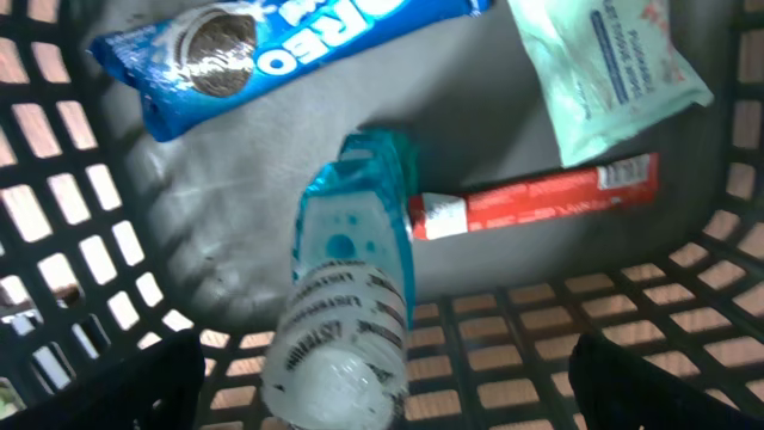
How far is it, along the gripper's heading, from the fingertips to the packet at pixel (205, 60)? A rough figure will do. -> Roughly 14 centimeters
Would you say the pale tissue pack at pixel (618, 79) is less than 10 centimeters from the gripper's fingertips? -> No
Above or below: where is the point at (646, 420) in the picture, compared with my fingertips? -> Below
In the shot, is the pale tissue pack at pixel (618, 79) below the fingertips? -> No
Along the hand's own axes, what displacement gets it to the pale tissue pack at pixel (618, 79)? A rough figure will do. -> Right: 12 centimeters, up: 5 centimeters and forward: 14 centimeters
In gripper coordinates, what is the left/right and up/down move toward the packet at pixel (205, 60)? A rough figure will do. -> Left: 9 centimeters and up: 6 centimeters
